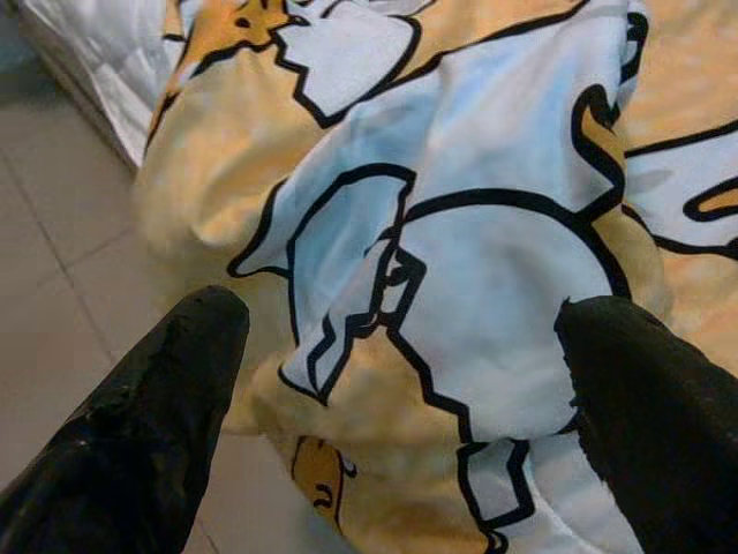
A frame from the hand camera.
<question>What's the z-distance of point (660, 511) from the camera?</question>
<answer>That's 6.9 centimeters.</answer>
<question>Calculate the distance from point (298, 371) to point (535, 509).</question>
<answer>Just about 12.9 centimeters.</answer>
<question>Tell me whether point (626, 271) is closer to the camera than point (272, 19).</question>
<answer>Yep</answer>
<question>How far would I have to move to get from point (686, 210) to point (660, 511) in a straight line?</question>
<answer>Around 18.6 centimeters.</answer>
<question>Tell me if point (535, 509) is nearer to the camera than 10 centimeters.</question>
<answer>Nope</answer>
